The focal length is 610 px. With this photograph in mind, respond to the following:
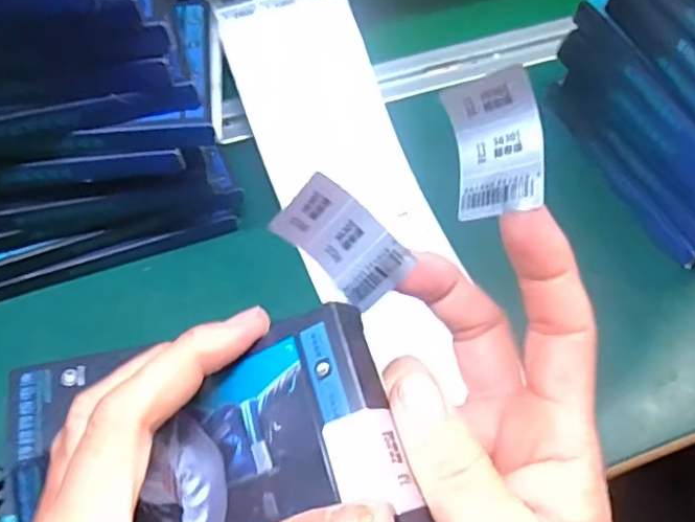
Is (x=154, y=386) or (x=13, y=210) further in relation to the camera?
(x=13, y=210)

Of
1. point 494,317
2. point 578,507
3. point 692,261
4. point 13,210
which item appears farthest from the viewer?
point 692,261

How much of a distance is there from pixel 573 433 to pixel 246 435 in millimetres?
98

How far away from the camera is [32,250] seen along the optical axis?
0.36 metres

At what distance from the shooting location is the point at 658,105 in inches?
14.95

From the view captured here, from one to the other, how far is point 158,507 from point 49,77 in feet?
0.63

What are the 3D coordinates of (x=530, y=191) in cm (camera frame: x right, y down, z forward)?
(5.4, -2.0, 18.3)

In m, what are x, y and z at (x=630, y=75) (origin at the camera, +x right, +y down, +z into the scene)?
(0.177, -0.116, 0.391)

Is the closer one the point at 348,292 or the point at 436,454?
the point at 436,454

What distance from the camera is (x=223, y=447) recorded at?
0.633 feet

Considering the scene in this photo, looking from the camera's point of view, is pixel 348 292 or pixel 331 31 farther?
pixel 331 31

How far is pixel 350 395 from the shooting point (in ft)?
0.57

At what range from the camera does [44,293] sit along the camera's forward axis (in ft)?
1.25

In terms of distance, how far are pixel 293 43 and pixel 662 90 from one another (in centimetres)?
24.0

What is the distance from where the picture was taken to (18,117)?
11.12 inches

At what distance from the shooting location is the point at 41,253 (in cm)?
36.6

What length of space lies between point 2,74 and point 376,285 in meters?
0.20

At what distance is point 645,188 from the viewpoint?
1.360ft

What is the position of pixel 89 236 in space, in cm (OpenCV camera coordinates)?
(-15.7, -1.4, 37.0)

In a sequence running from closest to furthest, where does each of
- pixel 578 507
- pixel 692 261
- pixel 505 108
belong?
pixel 578 507 → pixel 505 108 → pixel 692 261

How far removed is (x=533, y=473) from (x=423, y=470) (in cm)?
3.3

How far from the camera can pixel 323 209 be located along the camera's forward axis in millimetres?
200

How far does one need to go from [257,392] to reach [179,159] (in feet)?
0.57
